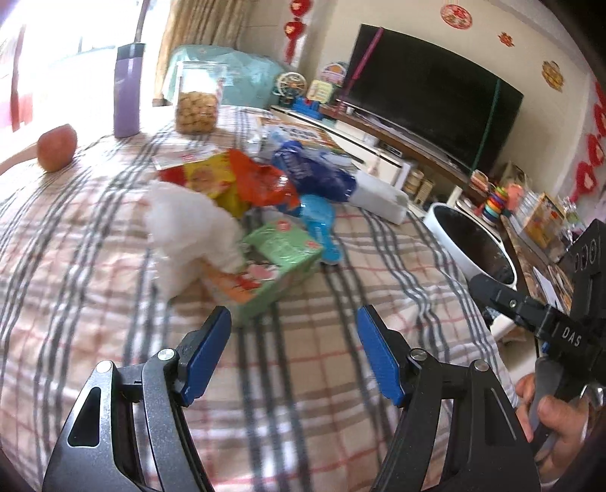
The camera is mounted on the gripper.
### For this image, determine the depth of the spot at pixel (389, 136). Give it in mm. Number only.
1257

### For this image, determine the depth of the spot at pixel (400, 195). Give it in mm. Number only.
286

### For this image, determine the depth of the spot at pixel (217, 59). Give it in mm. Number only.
1472

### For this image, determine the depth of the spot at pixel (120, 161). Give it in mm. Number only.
268

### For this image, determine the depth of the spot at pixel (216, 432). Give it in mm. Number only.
96

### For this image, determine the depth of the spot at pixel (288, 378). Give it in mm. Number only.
133

